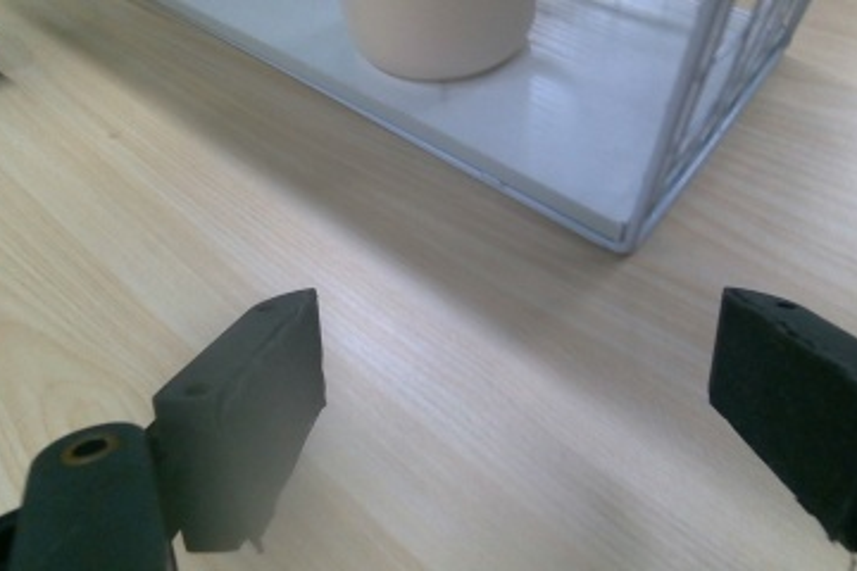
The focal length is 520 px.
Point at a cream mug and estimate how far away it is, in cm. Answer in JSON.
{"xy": [432, 41], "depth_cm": 20.3}
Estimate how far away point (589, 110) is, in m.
0.209
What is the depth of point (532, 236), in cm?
19.3
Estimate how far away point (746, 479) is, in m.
0.143
